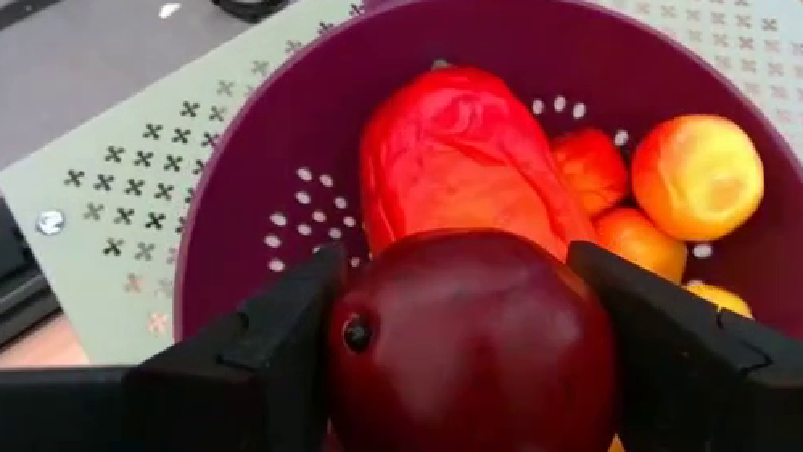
In screen terms, is the dark red ball fruit near 473,341 up or down from the purple perforated bowl near 584,61?
a) up
b) down
b
With respect to the image's vertical axis, is the dark red ball fruit near 473,341 displaced down or up from the larger orange oblong fruit near 695,171?
a) up
b) down
b
With respect to the larger orange oblong fruit near 695,171, is the dark red ball fruit near 473,341 on the right or the left as seen in the photo?
a) left
b) right
a
Is a finger opening of 1 cm too small for the larger orange oblong fruit near 695,171?
a) No
b) Yes
b
From the camera's point of view, does the dark red ball fruit near 473,341 need to move closer or farther to get to the larger orange oblong fruit near 695,171?
a) farther
b) closer
a
The purple perforated bowl near 584,61 is fixed in place. Closer to the camera or farther from it: which way does the dark red ball fruit near 473,341 have to go to reach it?
a) closer
b) farther
b
Identify the direction, left or right, in which the purple perforated bowl near 584,61 must move to be horizontally centred in the picture.
a) left
b) right
a
